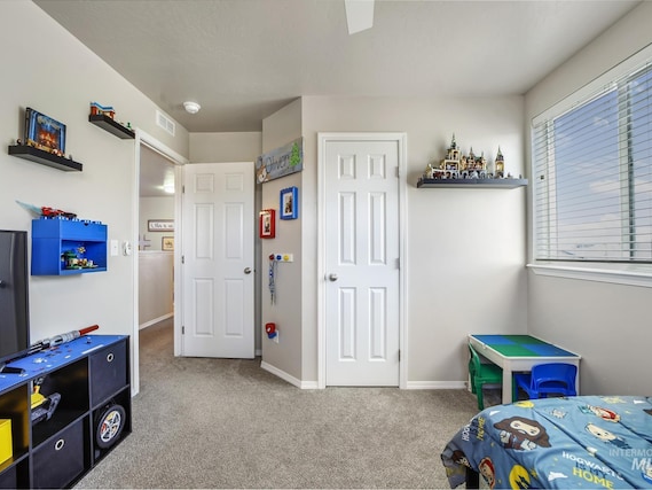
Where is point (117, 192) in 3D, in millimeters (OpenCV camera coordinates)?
(-1575, -397, 2198)

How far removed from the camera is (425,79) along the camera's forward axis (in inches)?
90.1

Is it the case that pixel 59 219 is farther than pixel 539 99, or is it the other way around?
pixel 539 99

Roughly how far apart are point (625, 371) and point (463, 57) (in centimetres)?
218

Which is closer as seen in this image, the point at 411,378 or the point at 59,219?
the point at 59,219

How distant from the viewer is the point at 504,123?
251cm

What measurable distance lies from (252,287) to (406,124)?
86.6 inches

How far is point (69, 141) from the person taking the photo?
181 cm

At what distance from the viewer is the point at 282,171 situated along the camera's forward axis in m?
2.69

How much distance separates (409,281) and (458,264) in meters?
0.45

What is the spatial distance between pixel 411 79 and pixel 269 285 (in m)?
2.16

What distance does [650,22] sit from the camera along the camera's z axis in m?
1.53

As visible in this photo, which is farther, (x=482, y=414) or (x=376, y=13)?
(x=376, y=13)

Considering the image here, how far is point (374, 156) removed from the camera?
99.2 inches

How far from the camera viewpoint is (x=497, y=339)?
2366mm

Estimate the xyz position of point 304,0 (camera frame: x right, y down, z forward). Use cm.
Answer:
(-12, -131, 156)

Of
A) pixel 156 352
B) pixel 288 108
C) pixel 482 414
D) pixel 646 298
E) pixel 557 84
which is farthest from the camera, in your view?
pixel 156 352

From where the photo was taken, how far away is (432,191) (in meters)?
2.51

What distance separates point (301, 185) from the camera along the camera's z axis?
2.56 m

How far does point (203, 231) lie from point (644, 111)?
3.52 m

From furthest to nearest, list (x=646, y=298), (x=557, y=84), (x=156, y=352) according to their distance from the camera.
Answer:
(x=156, y=352)
(x=557, y=84)
(x=646, y=298)

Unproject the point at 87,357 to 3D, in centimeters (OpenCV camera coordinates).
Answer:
(-128, 60, 156)

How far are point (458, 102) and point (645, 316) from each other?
195 centimetres
